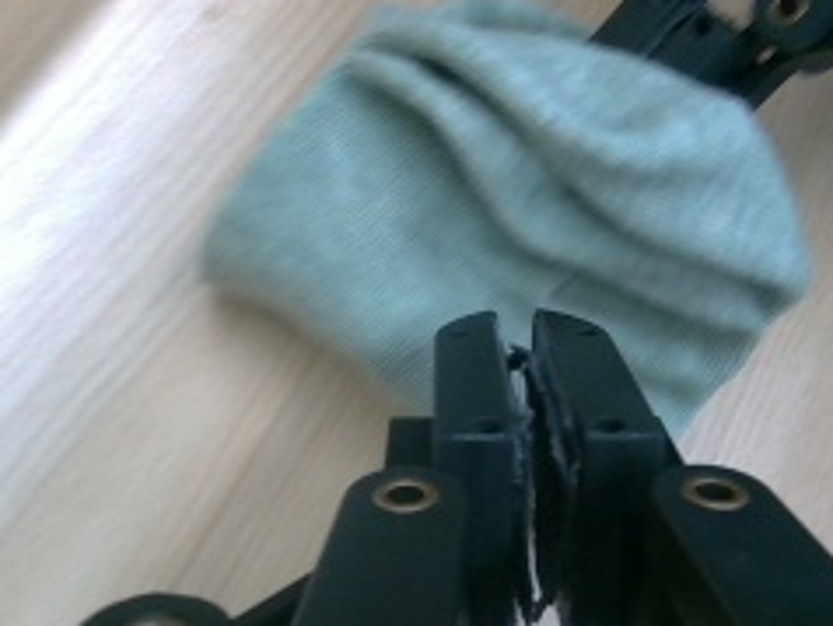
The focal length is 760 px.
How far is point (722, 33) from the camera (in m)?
0.11
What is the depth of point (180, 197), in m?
0.13
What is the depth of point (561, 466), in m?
0.08
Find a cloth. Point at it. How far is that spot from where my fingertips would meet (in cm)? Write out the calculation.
Where the fingertips would meet: at (495, 355), depth ≈ 10.8 cm
Cloth: at (502, 169), depth ≈ 11.4 cm
Forward = object depth - fingertip depth = 11.4 - 10.8 = 0.6 cm
Right of the fingertips ≈ 0.1 cm
Down from the fingertips ≈ -2.8 cm
Total distance = √(forward² + right² + down²) = √(0.6² + 0.1² + (-2.8)²) = 2.9 cm
